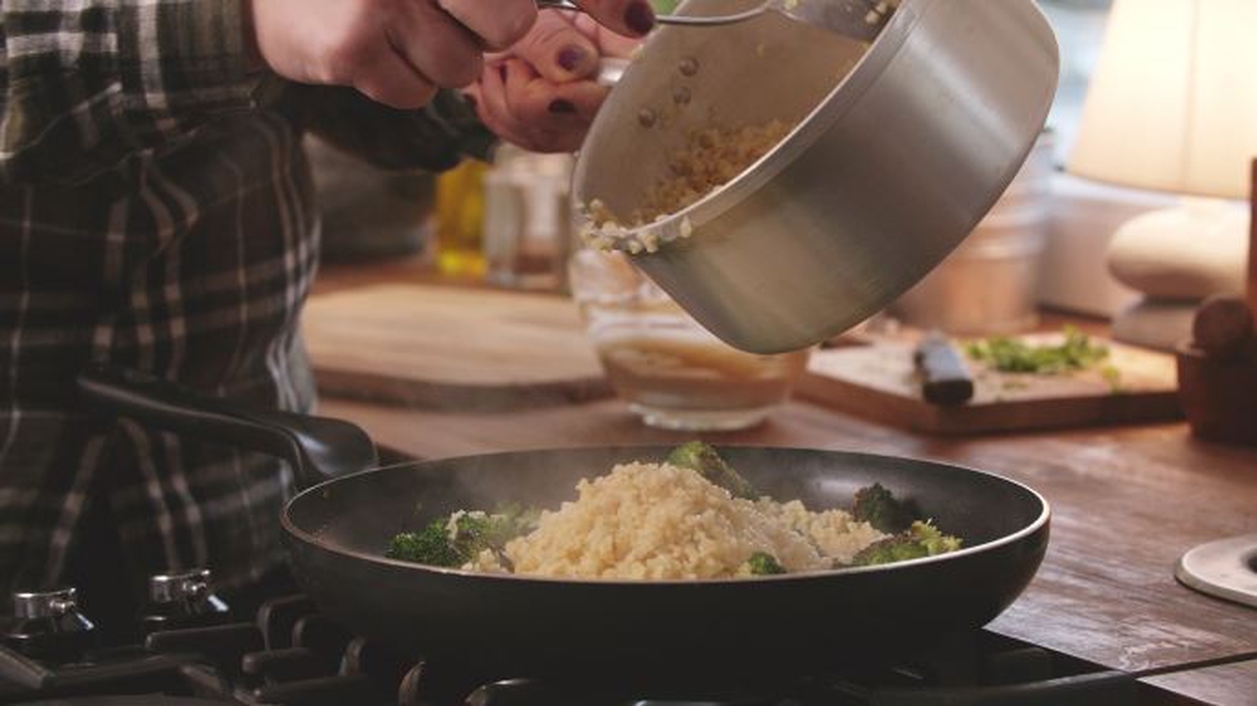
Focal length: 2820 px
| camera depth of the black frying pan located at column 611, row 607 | 101 centimetres |
